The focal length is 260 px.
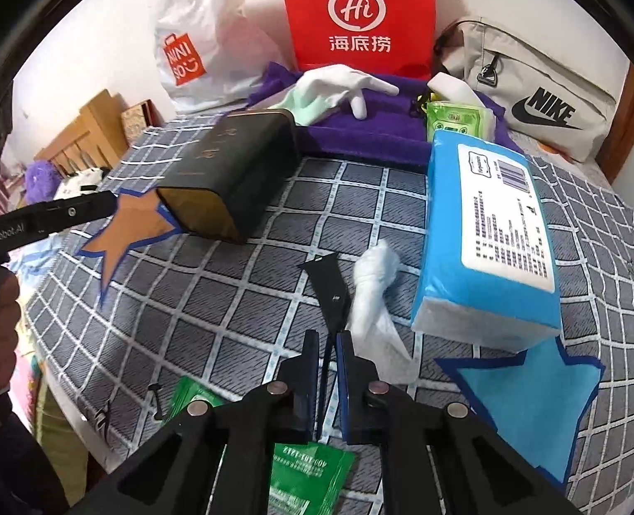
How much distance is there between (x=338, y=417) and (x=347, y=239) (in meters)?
0.12

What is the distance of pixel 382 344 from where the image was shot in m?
0.14

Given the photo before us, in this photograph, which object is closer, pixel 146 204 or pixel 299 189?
pixel 299 189

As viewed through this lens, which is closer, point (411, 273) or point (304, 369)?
point (304, 369)

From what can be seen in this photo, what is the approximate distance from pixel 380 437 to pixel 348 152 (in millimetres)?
232

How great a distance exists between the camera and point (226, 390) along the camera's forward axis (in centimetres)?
14.0

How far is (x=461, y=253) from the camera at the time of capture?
0.370 ft

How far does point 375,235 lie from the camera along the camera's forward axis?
19.1cm

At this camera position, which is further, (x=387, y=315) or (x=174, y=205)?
(x=174, y=205)

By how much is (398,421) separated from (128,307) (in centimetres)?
23.0

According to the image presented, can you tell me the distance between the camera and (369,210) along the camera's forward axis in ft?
0.68

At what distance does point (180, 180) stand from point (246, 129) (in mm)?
73

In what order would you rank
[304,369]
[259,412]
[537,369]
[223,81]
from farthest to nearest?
[223,81] > [537,369] > [304,369] > [259,412]

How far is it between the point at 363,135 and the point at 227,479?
0.25 m

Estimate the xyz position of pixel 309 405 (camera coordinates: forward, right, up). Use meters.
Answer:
(0.072, -0.003, -0.047)

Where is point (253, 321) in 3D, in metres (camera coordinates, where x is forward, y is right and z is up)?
(0.165, -0.043, -0.043)

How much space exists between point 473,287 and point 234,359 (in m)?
0.15

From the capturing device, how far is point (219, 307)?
17.4 centimetres

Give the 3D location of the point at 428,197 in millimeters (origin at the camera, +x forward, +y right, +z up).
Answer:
(191, 90, 50)

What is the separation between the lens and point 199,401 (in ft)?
0.21

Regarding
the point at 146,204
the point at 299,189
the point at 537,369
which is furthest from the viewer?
the point at 146,204

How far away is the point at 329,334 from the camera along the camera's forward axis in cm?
15.4

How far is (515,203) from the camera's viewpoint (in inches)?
4.91
